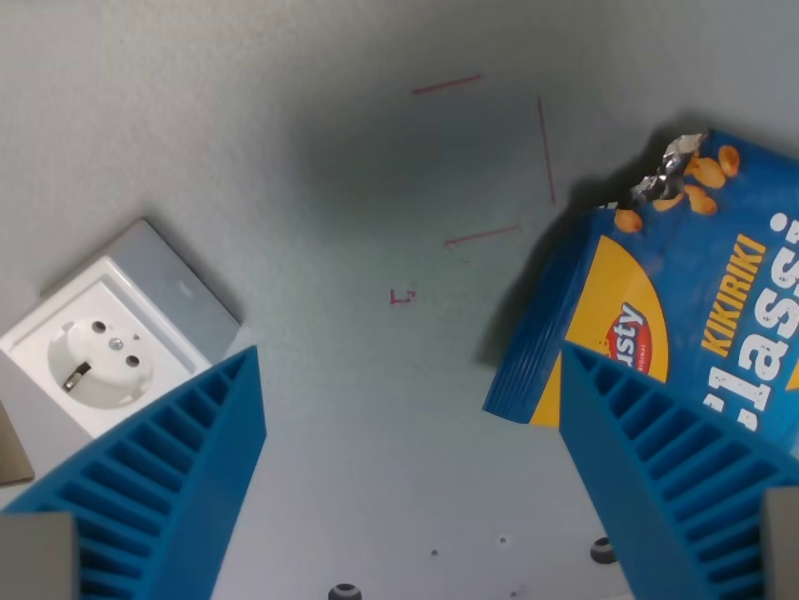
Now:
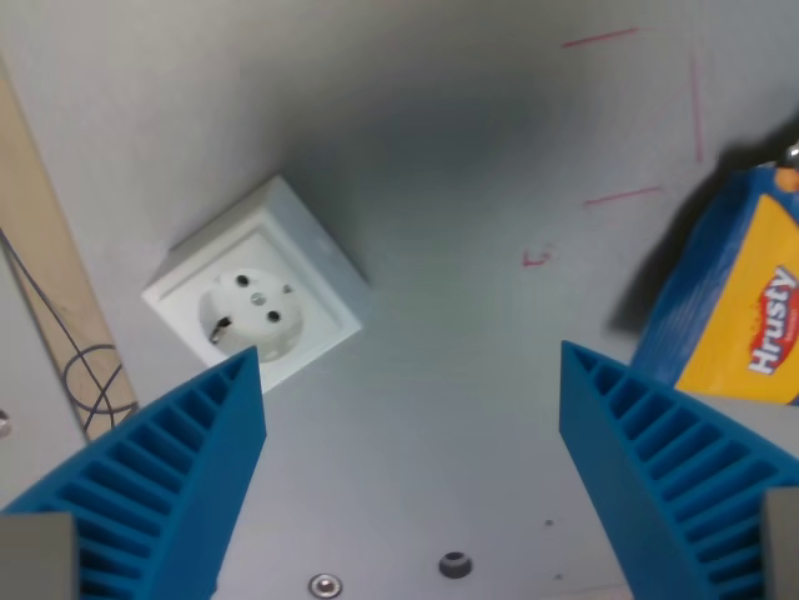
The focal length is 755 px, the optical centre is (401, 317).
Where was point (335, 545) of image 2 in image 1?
[229, 578]
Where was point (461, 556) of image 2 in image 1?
[352, 588]
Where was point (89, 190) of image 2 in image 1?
out of view
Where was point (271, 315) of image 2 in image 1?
[131, 359]
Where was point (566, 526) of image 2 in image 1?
[456, 555]
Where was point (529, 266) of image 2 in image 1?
[396, 304]
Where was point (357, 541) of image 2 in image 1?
[251, 574]
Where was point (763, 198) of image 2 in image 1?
[603, 239]
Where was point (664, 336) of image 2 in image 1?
[518, 373]
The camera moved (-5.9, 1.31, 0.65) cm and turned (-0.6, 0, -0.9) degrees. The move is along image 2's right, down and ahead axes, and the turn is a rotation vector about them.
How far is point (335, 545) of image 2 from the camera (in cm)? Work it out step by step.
Match in image 1: (229, 578)
Lens distortion: small
With the camera's turn undone = (229, 578) rotated by (0.6, 0, 0.9) degrees = (226, 566)
Parallax in x = 226 - 335 = -109 px
Pixels from centre = 226 - 401 = -175 px
Depth = (focal length * move right - pixels from centre * move ahead) / parallax = (755 * (-5.9) - (-175) * 0.65) / (-109) = (-4454.5 - (-113.75)) / (-109) = -4340.75 / (-109) = 39.8 cm
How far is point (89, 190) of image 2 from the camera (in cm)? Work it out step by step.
Match in image 1: out of view, so can't triangulate
Estimated depth: about 32.0 cm
